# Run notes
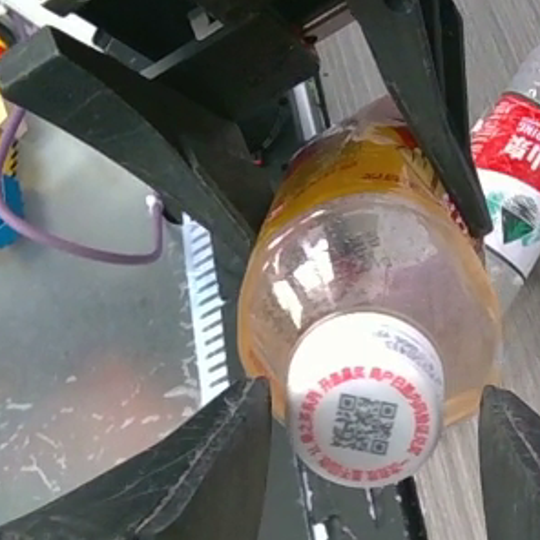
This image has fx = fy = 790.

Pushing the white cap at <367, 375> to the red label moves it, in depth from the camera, farther
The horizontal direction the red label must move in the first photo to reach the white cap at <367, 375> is left.
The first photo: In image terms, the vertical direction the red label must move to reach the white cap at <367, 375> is down.
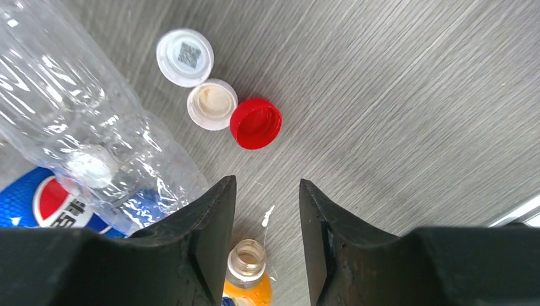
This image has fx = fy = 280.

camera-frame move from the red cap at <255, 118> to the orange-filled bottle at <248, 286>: 0.8 cm left, 12.7 cm down and 4.3 cm forward
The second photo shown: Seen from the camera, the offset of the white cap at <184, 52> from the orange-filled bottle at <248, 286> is 3.2 cm left, 16.4 cm up and 5.7 cm back.
